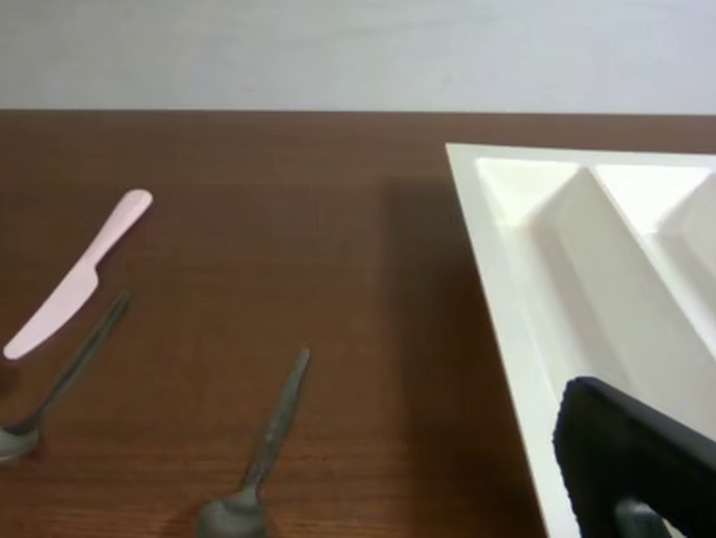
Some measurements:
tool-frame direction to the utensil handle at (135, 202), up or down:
down
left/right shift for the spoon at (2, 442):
11.9 cm to the left
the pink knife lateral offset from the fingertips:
11.5 cm to the left
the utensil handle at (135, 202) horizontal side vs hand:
left
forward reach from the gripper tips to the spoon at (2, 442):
13.0 cm
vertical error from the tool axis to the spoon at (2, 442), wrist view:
15.1 cm down
